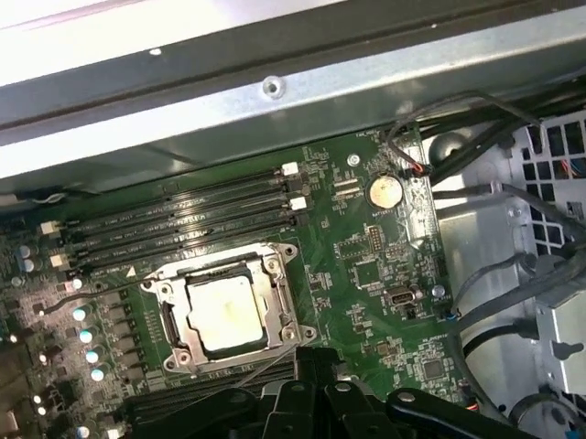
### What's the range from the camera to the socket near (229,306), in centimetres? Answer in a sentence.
The camera is 22.8cm from the socket near (229,306).

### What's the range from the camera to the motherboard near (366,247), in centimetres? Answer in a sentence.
The camera is 23.4cm from the motherboard near (366,247).

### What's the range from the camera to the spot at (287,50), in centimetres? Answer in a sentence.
The camera is 7.6cm from the spot at (287,50).

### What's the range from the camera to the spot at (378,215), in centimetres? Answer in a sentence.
The camera is 23.2cm from the spot at (378,215).

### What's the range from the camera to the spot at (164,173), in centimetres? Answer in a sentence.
The camera is 21.6cm from the spot at (164,173).

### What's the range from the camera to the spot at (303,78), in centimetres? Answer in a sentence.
The camera is 7.8cm from the spot at (303,78).

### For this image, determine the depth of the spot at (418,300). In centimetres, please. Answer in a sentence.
I'd say 23.7cm.

